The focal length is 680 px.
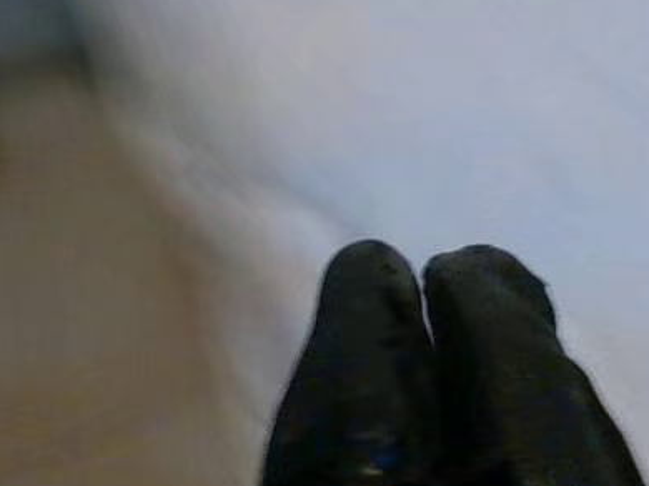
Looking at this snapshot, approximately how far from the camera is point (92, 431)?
0.878m

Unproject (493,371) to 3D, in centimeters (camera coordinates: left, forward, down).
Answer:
(-1.7, 6.7, 1.3)

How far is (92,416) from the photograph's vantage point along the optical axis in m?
0.881

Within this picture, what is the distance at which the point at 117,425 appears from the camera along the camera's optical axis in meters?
0.868

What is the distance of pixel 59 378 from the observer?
89.9cm

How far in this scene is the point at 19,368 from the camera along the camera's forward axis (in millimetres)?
909

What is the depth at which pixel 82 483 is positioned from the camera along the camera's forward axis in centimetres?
86.8

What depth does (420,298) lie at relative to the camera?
8.4cm

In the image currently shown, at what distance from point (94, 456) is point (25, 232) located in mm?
300

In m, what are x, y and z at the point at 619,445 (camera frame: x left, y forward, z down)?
(-0.029, 0.066, 0.020)

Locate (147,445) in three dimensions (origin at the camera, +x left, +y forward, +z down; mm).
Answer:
(213, 844, 244)

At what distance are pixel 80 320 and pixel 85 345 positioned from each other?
0.107 ft

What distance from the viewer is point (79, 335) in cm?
89.5

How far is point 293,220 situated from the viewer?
332 millimetres
